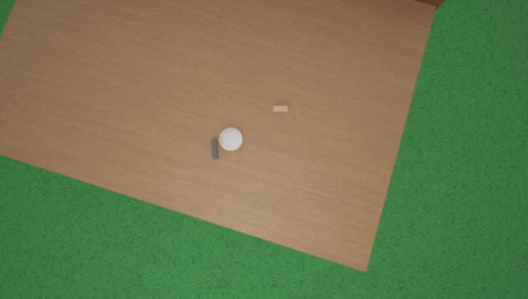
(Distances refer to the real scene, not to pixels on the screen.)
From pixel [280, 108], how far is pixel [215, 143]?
291 millimetres

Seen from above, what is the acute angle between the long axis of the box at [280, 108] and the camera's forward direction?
90°

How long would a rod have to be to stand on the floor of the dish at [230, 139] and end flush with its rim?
14 millimetres

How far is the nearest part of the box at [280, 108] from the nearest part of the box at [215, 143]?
249 millimetres

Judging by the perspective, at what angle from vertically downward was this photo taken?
6°

